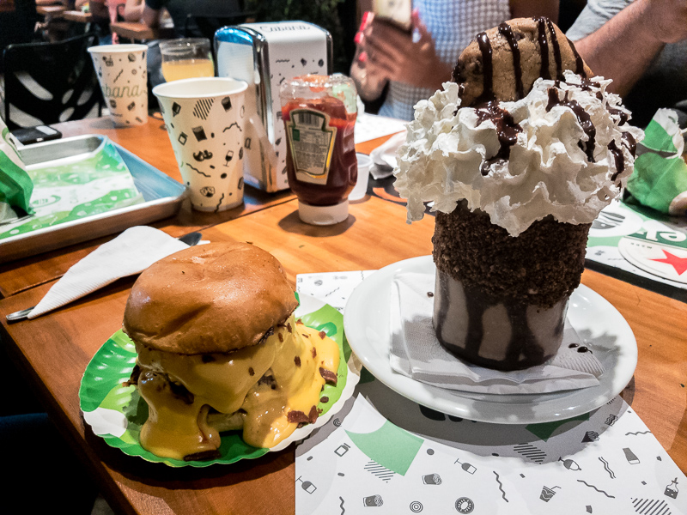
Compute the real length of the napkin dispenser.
I'd say 168 mm.
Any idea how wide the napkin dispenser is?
Maybe 113 mm.
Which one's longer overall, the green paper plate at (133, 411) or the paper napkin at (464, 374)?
The green paper plate is bigger.
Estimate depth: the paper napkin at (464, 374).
Looks like 366 mm.
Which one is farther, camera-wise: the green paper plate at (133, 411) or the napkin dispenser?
I'd go with the napkin dispenser.
